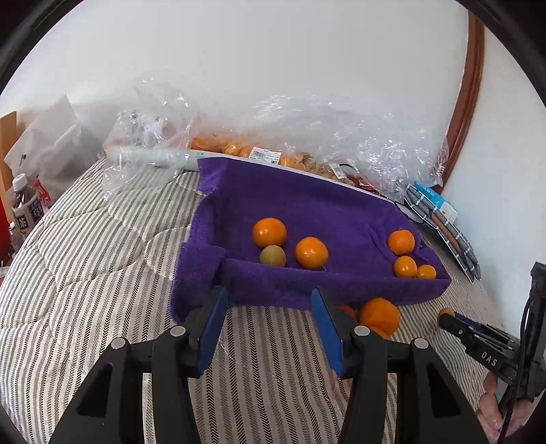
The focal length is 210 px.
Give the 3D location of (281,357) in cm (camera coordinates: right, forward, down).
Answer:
(0.8, 13.6, 8.8)

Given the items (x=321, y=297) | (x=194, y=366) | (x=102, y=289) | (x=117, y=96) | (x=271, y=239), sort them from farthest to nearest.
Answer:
(x=117, y=96), (x=271, y=239), (x=102, y=289), (x=321, y=297), (x=194, y=366)

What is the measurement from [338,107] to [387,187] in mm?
212

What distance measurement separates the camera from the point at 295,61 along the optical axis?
340 mm

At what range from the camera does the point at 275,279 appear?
15.1cm

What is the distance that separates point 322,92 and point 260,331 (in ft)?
1.572

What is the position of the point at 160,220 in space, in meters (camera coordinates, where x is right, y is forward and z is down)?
(-0.122, 0.210, -0.018)

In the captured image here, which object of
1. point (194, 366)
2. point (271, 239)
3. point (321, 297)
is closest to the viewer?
point (194, 366)

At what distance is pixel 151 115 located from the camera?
24.2 centimetres

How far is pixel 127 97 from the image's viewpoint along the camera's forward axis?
315mm

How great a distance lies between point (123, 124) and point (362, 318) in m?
0.382

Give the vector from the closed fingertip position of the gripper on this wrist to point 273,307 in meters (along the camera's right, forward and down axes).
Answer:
(0.003, 0.038, 0.024)

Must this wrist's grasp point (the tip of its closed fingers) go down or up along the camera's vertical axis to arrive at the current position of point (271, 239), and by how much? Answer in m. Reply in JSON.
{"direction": "up", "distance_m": 0.032}

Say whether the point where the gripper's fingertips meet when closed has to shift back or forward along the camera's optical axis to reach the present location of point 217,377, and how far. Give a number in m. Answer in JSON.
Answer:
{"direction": "back", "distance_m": 0.019}

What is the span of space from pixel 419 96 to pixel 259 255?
0.611m

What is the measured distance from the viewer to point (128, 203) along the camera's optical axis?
0.214m

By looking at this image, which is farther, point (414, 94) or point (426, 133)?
point (414, 94)

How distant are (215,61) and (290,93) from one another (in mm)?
180

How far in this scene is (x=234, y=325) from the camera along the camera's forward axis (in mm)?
148

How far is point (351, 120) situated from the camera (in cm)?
40.3

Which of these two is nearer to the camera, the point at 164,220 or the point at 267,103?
the point at 164,220

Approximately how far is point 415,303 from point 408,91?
1.748 feet

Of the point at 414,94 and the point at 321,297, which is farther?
the point at 414,94

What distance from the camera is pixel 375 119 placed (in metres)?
0.367

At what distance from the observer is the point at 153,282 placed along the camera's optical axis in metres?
0.152

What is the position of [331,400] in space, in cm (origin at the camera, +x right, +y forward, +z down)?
(4.4, 11.2, 11.8)

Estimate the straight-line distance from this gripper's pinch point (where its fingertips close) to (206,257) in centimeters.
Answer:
4.6
